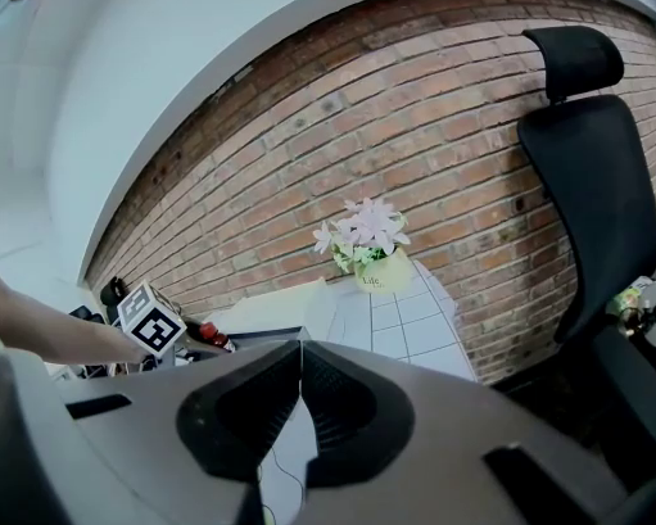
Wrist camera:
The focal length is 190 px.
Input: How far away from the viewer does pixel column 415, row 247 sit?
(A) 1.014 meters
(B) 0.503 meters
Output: B
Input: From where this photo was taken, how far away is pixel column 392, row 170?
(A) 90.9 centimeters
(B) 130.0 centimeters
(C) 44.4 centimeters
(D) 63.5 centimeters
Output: C
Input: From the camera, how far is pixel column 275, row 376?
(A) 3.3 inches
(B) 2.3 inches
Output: A
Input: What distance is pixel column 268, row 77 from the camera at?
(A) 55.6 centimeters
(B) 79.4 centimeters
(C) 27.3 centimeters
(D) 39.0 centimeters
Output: D
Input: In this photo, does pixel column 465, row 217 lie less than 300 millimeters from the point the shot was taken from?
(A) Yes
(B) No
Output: B
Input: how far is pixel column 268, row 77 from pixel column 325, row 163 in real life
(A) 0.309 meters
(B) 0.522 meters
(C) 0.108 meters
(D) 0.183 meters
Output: A
